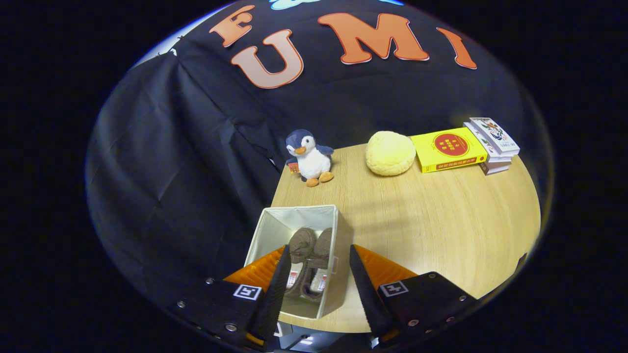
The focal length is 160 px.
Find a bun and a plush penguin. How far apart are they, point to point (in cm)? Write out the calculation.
Bun: pixel (390, 153), depth ≈ 41.6 cm
Plush penguin: pixel (310, 158), depth ≈ 53.0 cm
Offset in the image plane ≈ 23.0 cm
Depth offset = 53.0 − 41.6 = 11.4 cm
Total distance = √(offset in the image plane² + depth offset²) = √(23.0² + 11.4²) = 25.7 cm
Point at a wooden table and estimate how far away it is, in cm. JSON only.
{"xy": [432, 220], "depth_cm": 33.6}
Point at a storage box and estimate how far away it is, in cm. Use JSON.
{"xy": [274, 230], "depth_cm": 38.9}
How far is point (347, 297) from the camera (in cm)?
28.6
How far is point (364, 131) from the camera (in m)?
0.679
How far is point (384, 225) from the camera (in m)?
0.392
